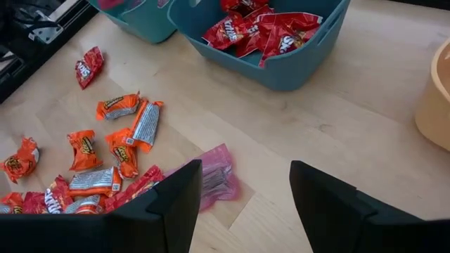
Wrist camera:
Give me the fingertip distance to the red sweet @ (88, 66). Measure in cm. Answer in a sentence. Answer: The red sweet @ (88, 66) sits 42.9 cm from the gripper's fingertips.
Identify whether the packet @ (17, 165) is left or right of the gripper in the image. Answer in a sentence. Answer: To reach the packet @ (17, 165), the hand has to go left.
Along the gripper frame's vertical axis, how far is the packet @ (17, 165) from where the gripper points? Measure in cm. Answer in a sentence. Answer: In the end effector's frame, the vertical correction needed to align with the packet @ (17, 165) is 12.3 cm down.
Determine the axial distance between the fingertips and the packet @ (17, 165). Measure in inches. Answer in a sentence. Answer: The forward distance from the fingertips along the tool axis to the packet @ (17, 165) is 8.3 in.
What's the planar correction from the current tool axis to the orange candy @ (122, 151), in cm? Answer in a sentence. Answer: The alignment correction needed for the orange candy @ (122, 151) in the gripper's own frame is 14.7 cm left and 7.8 cm down.
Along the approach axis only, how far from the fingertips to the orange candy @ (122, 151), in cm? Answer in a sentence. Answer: Along where the gripper points, the separation between its tips and the orange candy @ (122, 151) is 17.2 cm.
